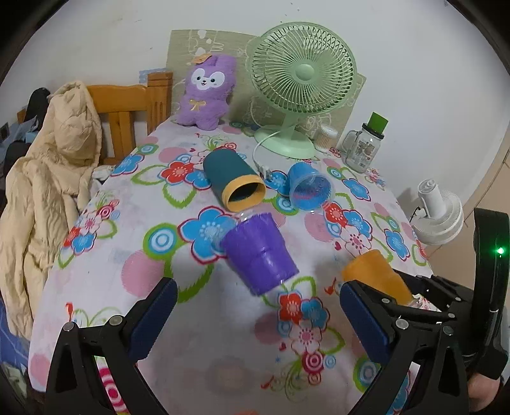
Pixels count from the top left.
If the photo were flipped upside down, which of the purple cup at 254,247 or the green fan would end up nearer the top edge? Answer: the purple cup
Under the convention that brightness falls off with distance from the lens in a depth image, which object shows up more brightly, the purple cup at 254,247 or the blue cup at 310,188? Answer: the purple cup
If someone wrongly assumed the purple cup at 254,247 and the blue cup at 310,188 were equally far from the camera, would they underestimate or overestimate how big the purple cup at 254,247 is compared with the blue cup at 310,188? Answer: overestimate
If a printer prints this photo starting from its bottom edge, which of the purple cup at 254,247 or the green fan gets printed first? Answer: the purple cup
